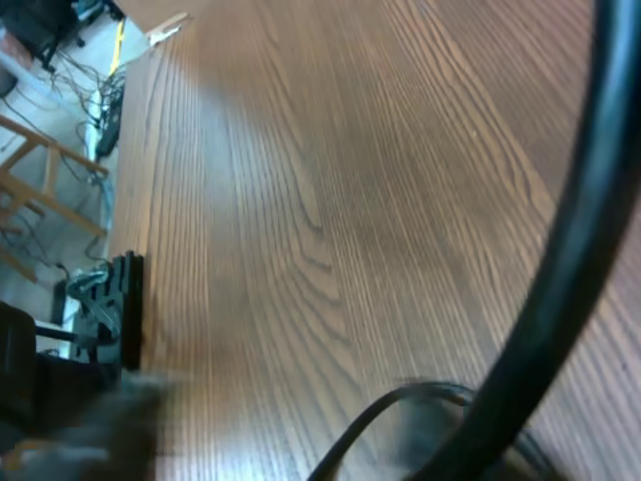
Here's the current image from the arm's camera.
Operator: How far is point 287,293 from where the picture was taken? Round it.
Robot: Point 287,293 sits 36 cm from the camera.
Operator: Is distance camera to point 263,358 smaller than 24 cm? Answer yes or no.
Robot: No.
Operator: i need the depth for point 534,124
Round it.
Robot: Relative to the camera, point 534,124 sits at a depth of 33 cm.
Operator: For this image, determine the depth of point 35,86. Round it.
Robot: Point 35,86 sits 229 cm from the camera.
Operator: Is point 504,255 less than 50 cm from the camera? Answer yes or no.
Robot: Yes.
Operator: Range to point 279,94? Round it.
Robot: Judging by eye, point 279,94 is 47 cm from the camera.
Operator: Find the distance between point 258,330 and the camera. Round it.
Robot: In this image, the depth of point 258,330 is roughly 35 cm.
